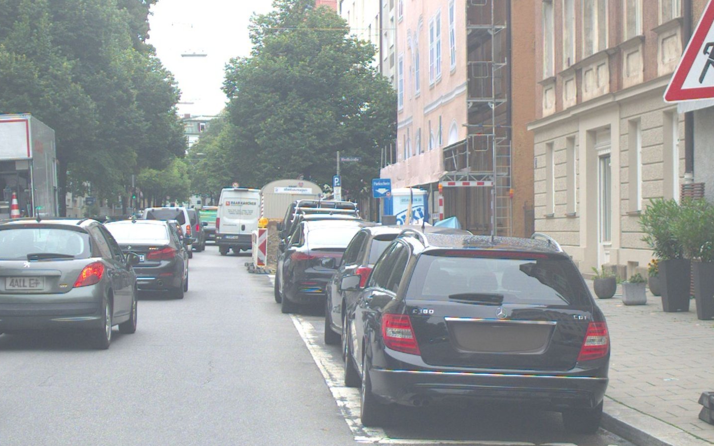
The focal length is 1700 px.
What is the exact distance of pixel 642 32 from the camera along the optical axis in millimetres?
33731

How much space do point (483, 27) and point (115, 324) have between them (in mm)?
29904

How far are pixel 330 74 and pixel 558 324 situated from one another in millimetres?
60960

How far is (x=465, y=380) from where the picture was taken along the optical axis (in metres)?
11.6

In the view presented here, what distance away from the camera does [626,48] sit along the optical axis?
1350 inches

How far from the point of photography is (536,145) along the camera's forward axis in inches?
1861

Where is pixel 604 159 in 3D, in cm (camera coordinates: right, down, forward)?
(542, -139, 3736)

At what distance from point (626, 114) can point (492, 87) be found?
811 inches

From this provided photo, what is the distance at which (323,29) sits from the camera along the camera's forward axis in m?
73.4

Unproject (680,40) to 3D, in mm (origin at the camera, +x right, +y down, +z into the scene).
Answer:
(5806, -3257, 30757)

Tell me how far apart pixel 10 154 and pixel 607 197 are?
13.6m

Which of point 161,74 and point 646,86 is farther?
point 161,74

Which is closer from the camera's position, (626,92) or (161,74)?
(626,92)

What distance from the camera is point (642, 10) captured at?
3368 centimetres

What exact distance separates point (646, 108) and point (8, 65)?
93.1 ft

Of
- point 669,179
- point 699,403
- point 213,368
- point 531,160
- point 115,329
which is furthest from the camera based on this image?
point 531,160

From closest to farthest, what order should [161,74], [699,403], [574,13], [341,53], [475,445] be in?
[475,445]
[699,403]
[574,13]
[161,74]
[341,53]

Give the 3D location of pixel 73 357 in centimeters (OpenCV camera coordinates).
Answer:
(-298, 140, 1778)

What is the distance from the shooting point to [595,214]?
3835 cm

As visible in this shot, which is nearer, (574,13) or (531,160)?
(574,13)

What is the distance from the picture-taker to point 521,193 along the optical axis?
156ft

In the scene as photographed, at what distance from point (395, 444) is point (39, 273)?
7.41 meters

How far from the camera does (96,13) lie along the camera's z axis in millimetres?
56975
